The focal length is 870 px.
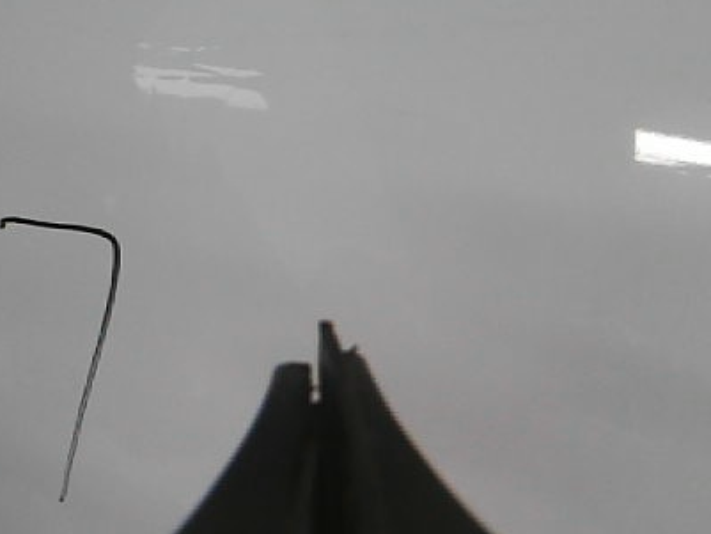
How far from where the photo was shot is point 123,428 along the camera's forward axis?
442 millimetres

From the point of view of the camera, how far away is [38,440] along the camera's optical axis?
1.520ft

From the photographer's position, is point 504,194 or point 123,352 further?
point 123,352

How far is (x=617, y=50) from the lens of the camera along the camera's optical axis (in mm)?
348

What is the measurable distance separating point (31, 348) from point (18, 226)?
66 mm

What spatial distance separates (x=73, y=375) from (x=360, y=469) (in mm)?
396

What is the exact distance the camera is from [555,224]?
35.7 cm

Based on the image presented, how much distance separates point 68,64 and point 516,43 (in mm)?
234

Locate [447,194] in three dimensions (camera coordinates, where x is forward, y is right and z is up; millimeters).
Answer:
(374, 39, 31)

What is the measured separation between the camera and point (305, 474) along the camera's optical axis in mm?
87

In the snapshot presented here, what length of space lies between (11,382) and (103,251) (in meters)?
0.092

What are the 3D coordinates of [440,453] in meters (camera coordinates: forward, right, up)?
(0.375, 0.035, -0.077)

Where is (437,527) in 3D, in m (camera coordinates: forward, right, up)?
(0.078, 0.007, -0.022)

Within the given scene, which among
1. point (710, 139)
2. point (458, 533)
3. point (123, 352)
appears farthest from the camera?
point (123, 352)

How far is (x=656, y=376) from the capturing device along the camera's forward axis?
343mm

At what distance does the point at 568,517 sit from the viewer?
353mm

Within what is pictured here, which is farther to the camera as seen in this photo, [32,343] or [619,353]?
[32,343]

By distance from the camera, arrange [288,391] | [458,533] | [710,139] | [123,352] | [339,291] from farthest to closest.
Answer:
[123,352]
[339,291]
[710,139]
[288,391]
[458,533]

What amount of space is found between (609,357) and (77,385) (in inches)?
10.39

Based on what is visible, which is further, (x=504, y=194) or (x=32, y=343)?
(x=32, y=343)

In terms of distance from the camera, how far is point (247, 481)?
0.085m

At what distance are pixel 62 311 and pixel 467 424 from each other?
0.720ft

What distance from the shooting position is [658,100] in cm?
34.3
